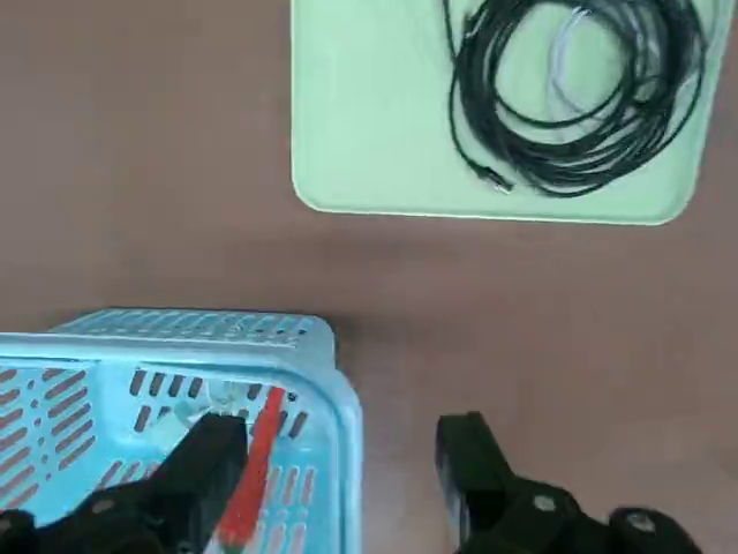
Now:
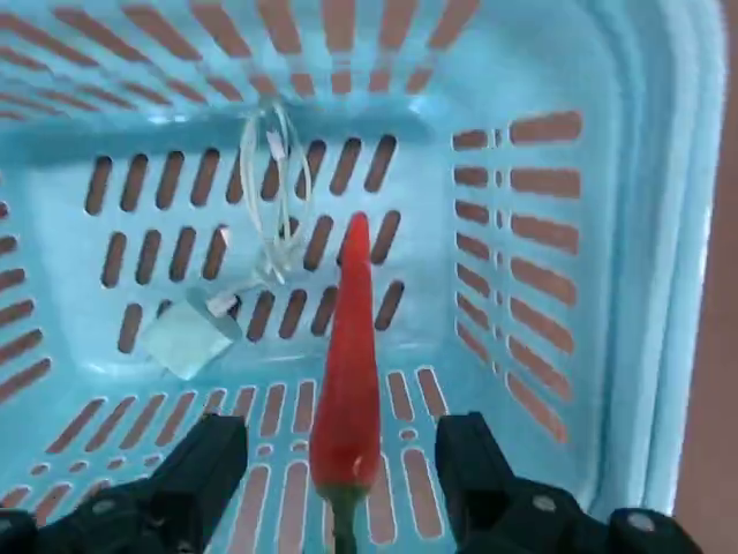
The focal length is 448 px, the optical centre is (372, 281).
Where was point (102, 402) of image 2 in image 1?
[121, 462]
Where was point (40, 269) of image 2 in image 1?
[96, 385]
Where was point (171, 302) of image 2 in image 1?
[167, 409]
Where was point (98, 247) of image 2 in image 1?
[129, 374]
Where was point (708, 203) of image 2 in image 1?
[354, 473]
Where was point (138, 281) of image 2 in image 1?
[150, 394]
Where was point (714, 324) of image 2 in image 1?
[508, 462]
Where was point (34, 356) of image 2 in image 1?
[87, 434]
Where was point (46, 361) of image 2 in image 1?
[93, 437]
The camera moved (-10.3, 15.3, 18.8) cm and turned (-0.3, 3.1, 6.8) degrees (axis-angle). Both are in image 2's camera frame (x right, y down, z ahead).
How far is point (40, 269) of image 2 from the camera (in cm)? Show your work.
In image 1: (96, 385)
Lens distortion: small
Corrected for the turn = (96, 385) rotated by (0.3, -3.1, -6.8) degrees = (77, 421)
Parallax in y = 421 - 269 = 152 px
Pixels from centre = 421 - 281 = 140 px
Depth = (focal length · move down - pixels from centre · move ahead) / parallax = (448 · 15.3 - 140 · 18.8) / 152 = (6854.4 - 2632) / 152 = 4222.4 / 152 = 27.8 cm
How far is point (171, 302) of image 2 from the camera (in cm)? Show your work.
In image 1: (167, 409)
Lens distortion: small
Corrected for the turn = (167, 409) rotated by (0.3, -3.1, -6.8) degrees = (154, 435)
Parallax in y = 435 - 302 = 133 px
Pixels from centre = 435 - 281 = 154 px
Depth = (focal length · move down - pixels from centre · move ahead) / parallax = (448 · 15.3 - 154 · 18.8) / 133 = (6854.4 - 2895.2) / 133 = 3959.2 / 133 = 29.8 cm
